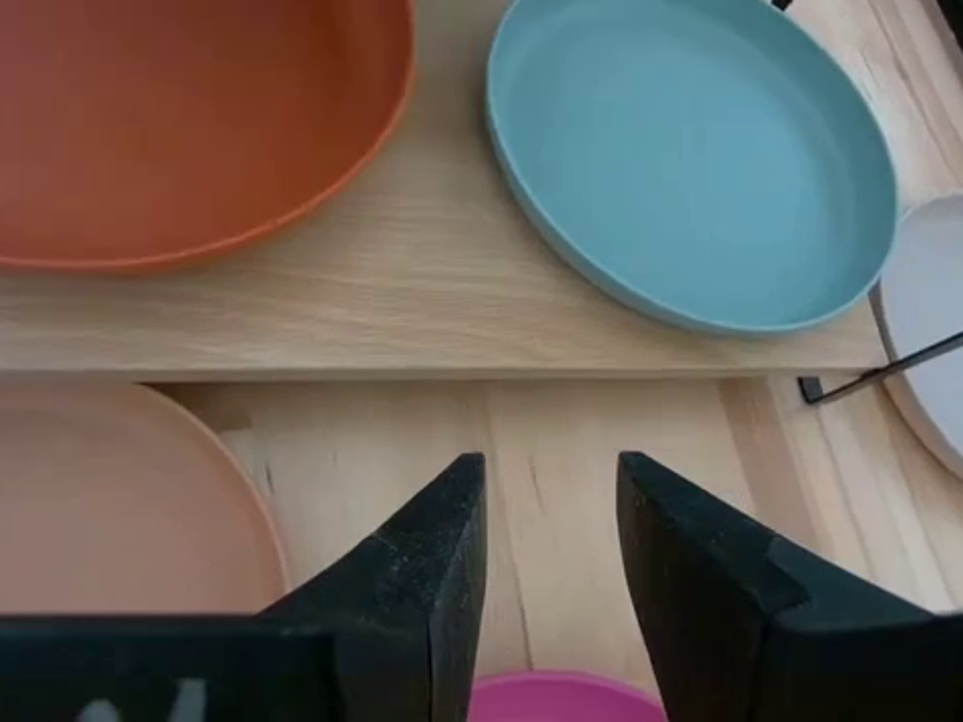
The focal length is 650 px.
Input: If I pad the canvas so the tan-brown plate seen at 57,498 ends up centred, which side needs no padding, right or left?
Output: right
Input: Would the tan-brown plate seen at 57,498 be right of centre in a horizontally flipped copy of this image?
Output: yes
